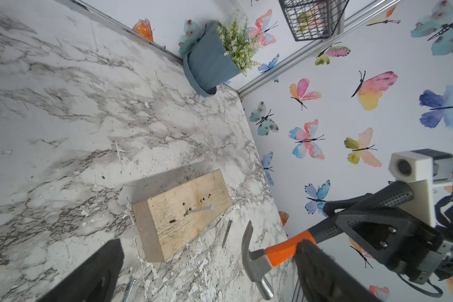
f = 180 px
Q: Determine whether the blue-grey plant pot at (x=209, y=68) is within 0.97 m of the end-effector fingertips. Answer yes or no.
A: yes
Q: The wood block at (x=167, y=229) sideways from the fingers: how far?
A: left by 5.4 cm
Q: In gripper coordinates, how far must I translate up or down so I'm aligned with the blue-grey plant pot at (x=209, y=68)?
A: up by 4.7 cm
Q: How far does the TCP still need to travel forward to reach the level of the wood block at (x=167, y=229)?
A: about 11.1 cm
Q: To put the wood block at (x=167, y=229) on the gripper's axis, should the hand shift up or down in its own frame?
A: down
